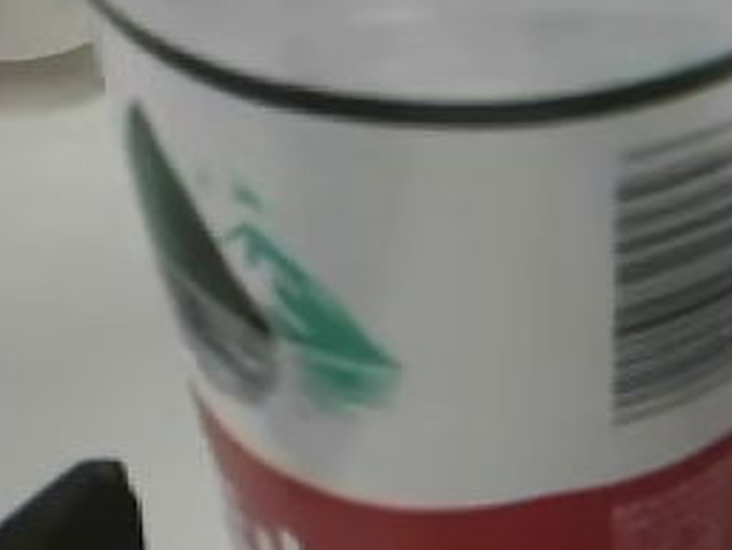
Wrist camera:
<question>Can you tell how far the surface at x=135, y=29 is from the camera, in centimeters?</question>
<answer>Roughly 9.4 cm</answer>
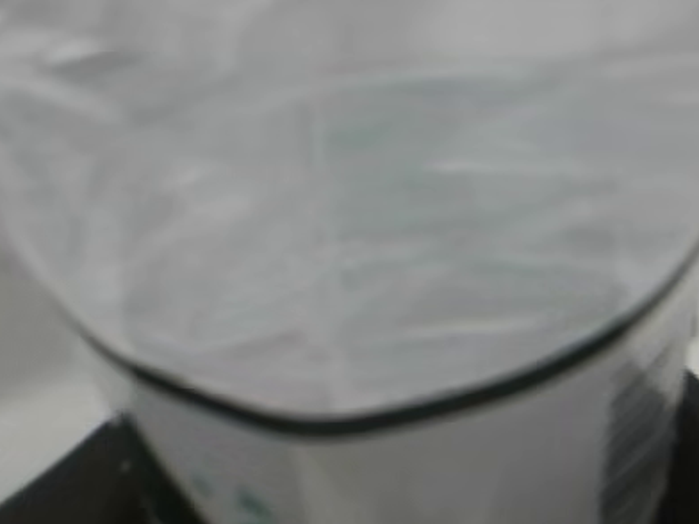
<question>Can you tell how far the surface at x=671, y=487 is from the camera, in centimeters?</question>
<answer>Roughly 9.5 cm</answer>
